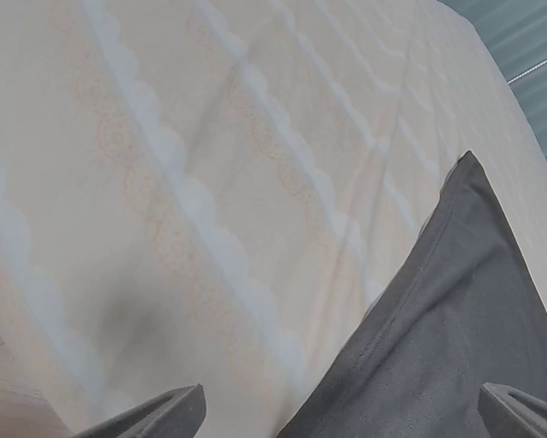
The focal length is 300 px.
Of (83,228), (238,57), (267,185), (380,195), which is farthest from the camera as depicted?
(380,195)

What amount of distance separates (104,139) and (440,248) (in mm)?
236

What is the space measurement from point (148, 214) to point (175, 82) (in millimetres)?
76

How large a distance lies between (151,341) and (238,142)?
0.107m

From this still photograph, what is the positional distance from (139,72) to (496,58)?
5.280 ft

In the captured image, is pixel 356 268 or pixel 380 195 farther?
pixel 380 195

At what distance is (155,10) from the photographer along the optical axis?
6.60 inches

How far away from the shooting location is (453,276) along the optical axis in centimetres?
21.8

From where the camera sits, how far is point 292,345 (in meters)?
0.140

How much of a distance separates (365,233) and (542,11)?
1591 millimetres

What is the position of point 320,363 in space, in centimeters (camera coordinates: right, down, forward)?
(2.2, 7.4, 14.3)

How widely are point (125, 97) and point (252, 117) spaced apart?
7.0 centimetres

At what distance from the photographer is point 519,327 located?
26.6 cm

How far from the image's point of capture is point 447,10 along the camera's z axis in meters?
0.745

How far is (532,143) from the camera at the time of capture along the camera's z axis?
776mm

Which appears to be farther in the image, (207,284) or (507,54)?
(507,54)

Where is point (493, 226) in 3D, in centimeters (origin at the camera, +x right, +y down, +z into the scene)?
(25.7, 0.5, 29.7)

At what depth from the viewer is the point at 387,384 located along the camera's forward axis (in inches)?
5.92

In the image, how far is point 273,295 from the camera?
0.145 metres

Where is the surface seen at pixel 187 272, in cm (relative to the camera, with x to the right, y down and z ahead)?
(-3.7, 2.2, 13.0)

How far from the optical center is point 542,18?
2.841 ft

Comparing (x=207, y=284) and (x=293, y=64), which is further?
(x=293, y=64)

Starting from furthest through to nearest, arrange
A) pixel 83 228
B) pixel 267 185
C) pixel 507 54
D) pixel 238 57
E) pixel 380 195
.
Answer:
pixel 507 54, pixel 380 195, pixel 238 57, pixel 267 185, pixel 83 228
